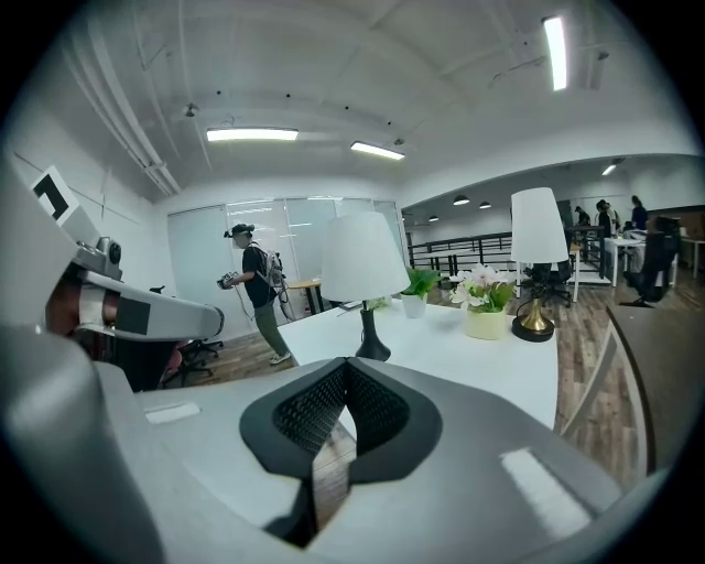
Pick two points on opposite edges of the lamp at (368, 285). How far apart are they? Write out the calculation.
Physical span ≈ 17.5 cm
Opposite edges: (322, 283), (407, 287)
Span in pixels = sqrt((407 - 322)^2 + (287 - 283)^2) = 85 px
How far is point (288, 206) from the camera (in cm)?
291.7
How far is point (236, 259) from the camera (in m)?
2.441
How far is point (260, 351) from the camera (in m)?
1.885
